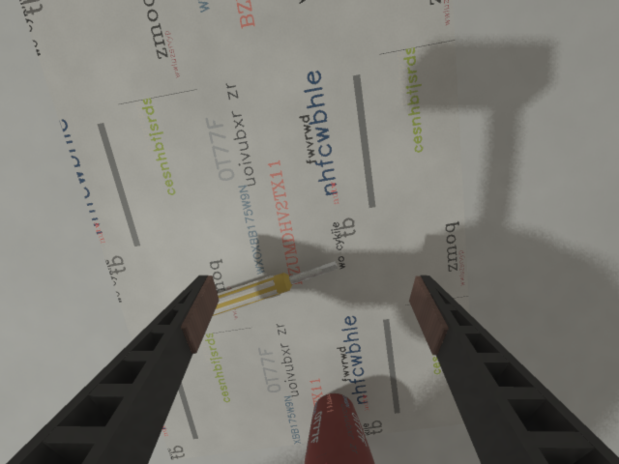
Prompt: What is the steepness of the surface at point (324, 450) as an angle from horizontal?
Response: 83°

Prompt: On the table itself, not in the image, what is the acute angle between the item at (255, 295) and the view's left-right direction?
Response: 20°

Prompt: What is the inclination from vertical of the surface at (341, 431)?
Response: 8°

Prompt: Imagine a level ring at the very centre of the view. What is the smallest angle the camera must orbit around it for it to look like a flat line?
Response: 79°

